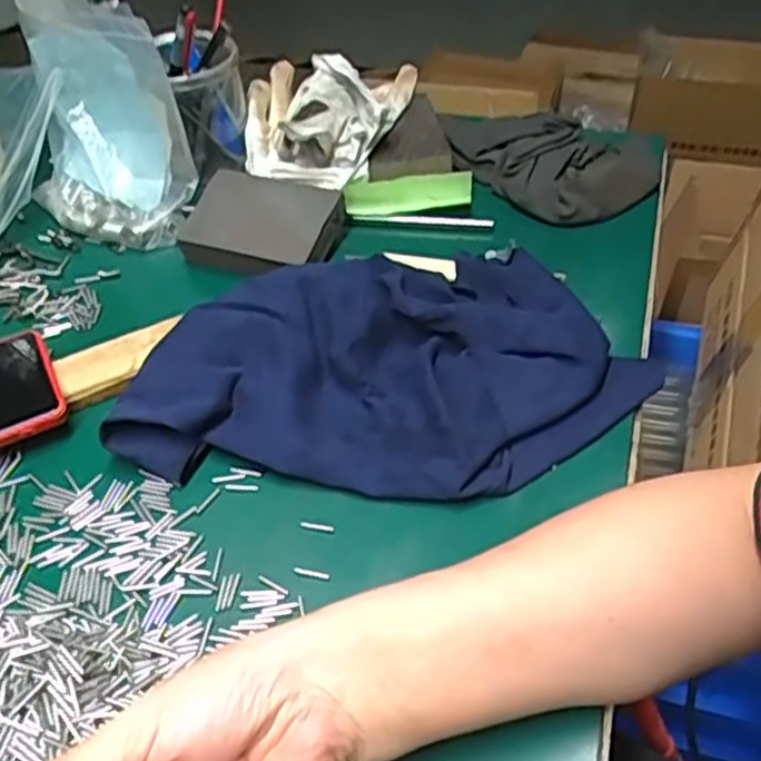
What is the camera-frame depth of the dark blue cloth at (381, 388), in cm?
45.4
